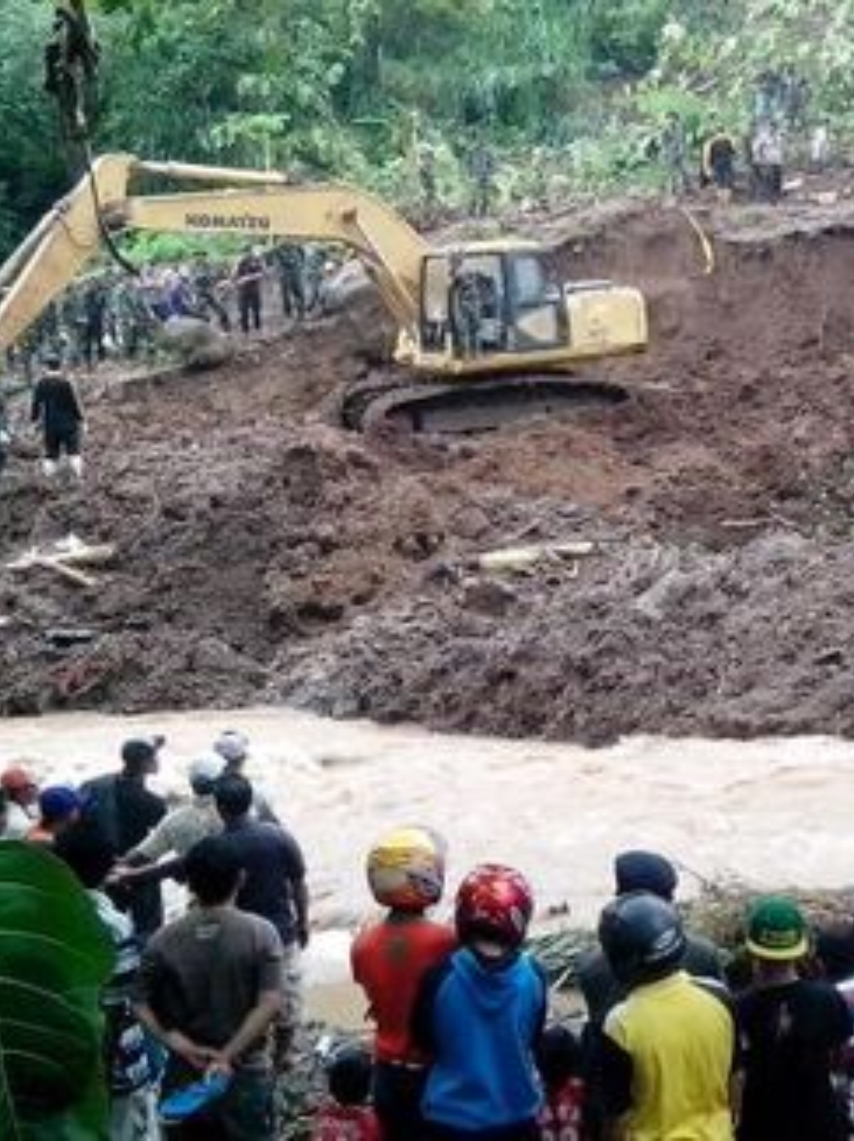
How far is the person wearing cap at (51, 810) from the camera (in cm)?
952.3
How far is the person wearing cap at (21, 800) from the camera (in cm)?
1121.9
